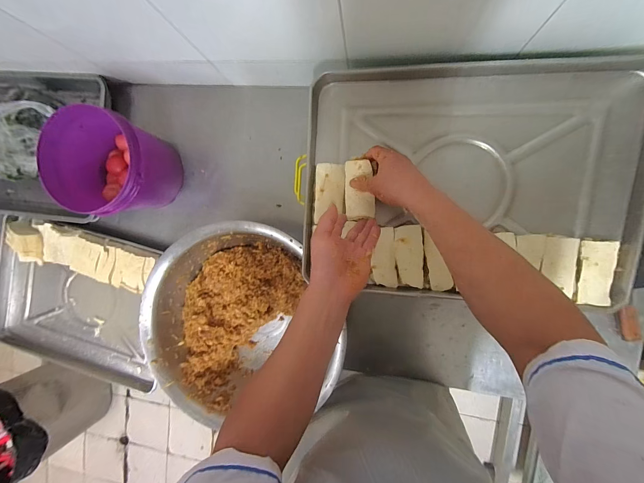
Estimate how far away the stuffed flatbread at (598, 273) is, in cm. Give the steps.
Opposite edges: (601, 241), (594, 306)
Physical span ≈ 11.7 cm
Span in pixels = sqrt((601 - 594)^2 + (306 - 241)^2) = 65 px
Focal length ≈ 280 px
Depth = focal length * physical span / span in pixels = 280 * 11.7 / 65 = 50.4 cm
